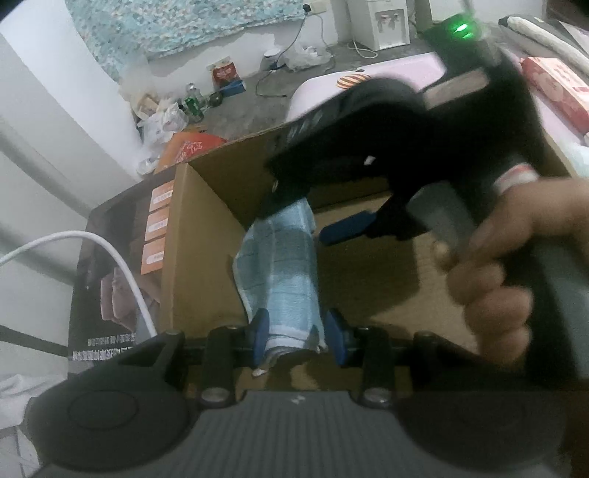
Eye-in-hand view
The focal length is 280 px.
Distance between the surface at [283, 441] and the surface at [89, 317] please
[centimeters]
53.2
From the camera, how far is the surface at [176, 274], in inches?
6.5
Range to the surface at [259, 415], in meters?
0.054
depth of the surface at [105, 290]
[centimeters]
41.1
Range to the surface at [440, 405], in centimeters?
5.1
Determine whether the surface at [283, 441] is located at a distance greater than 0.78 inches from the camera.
yes
